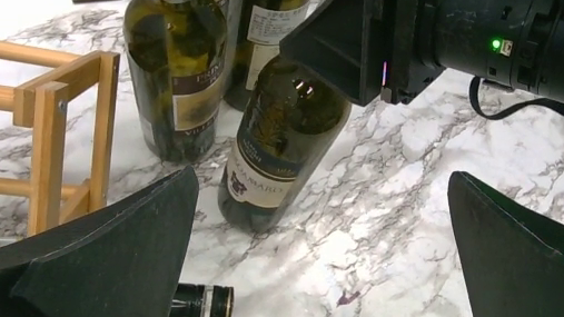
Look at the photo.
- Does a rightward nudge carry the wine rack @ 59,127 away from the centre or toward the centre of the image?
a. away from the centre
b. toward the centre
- b
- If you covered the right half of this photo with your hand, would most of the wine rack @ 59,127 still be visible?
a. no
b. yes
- b
